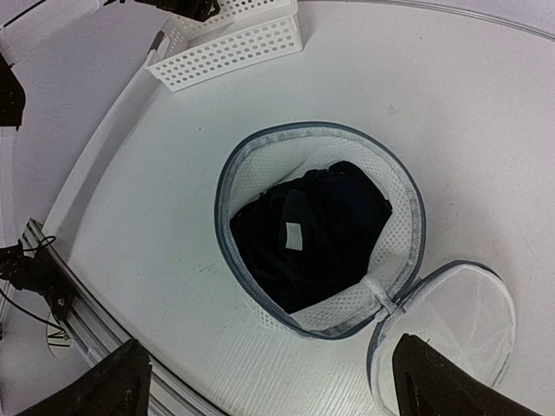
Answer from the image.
Where should a text box go to avoid covering the lid @ column 451, row 321, right or left? Answer: Left.
If a horizontal line sweeps up the photo from its bottom edge, which would it touch first, the lid @ column 451, row 321 or the bra @ column 325, row 235? Answer: The lid.
Sweeping your eyes right to left across the picture, which one do you see second, the lid @ column 451, row 321 or the bra @ column 325, row 235? Answer: The bra.
